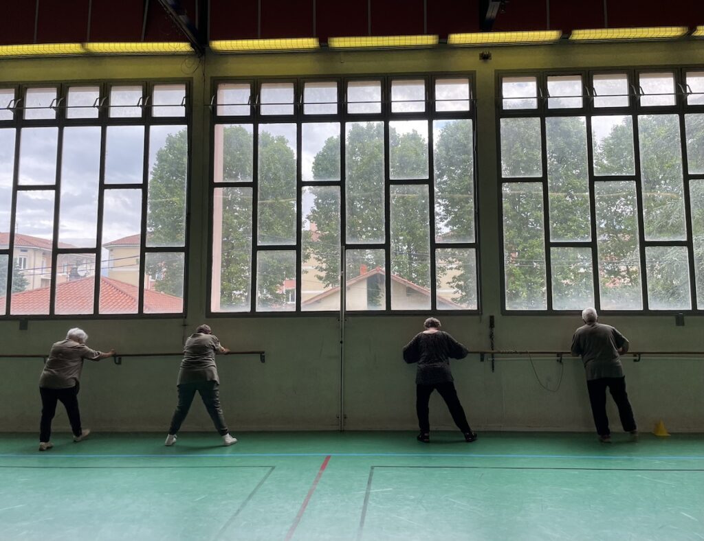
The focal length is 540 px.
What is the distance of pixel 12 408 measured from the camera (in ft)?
22.0

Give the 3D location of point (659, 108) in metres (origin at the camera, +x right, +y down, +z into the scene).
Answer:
(3.85, -2.03, 6.72)

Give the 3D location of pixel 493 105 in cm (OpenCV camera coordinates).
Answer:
(181, -211, 684)

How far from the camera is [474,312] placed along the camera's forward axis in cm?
658

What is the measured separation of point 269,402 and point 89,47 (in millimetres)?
5059

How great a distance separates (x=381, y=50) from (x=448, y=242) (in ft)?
8.74

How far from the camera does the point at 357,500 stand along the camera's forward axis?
155 inches

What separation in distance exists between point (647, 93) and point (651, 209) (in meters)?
1.49

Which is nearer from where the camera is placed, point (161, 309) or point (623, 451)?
point (623, 451)

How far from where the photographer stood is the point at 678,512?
3.65 meters

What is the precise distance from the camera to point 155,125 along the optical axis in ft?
23.2

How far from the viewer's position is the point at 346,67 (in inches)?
277

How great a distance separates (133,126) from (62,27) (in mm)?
1437

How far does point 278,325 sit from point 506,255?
2.96m

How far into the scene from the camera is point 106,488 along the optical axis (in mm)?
4305

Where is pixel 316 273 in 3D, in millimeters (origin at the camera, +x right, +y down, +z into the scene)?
(-447, 39, 6789)

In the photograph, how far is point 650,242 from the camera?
655 centimetres

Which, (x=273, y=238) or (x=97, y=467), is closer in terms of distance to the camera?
(x=97, y=467)

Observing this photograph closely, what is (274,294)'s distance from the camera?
6809 mm

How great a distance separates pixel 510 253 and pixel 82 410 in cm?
565

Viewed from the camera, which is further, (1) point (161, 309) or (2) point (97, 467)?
(1) point (161, 309)
